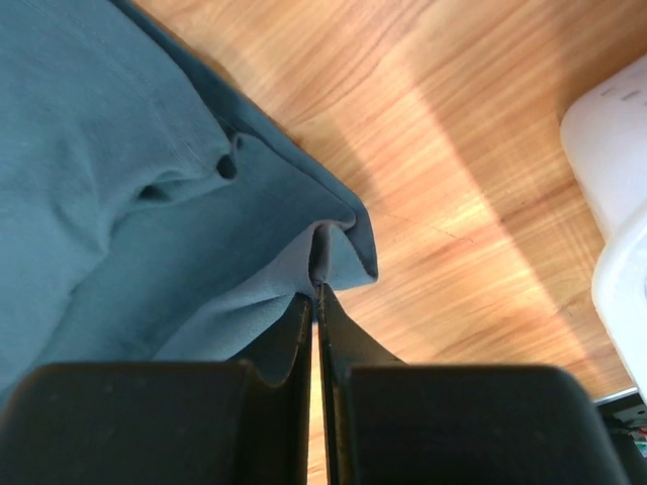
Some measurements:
Say the depth of pixel (416, 101). Report lengths in centimetres.
18.0
How far does the camera sit from pixel (41, 214) in centimetres?
19.9
How far off is the shirt @ (110, 151) from pixel (41, 214) in centimetres?
5.9
